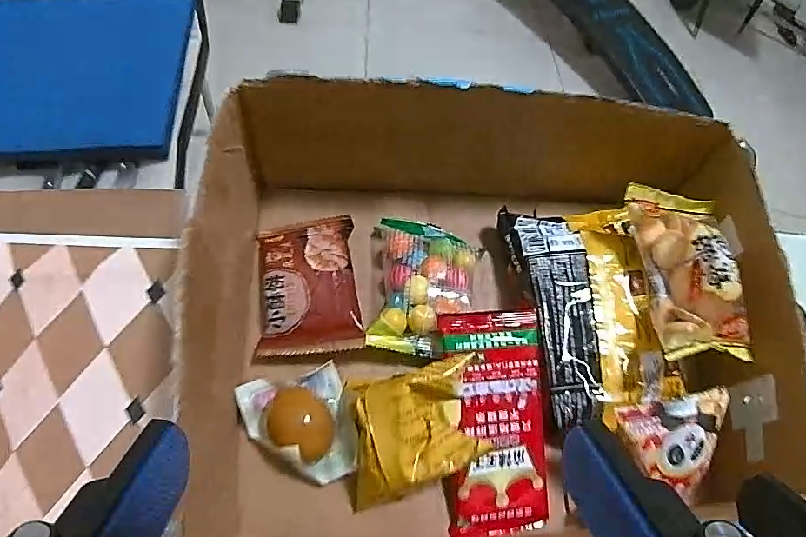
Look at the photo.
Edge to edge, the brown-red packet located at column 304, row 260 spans 6 cm.
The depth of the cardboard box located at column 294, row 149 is 34 cm.
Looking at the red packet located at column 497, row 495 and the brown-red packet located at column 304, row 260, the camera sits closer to the red packet.
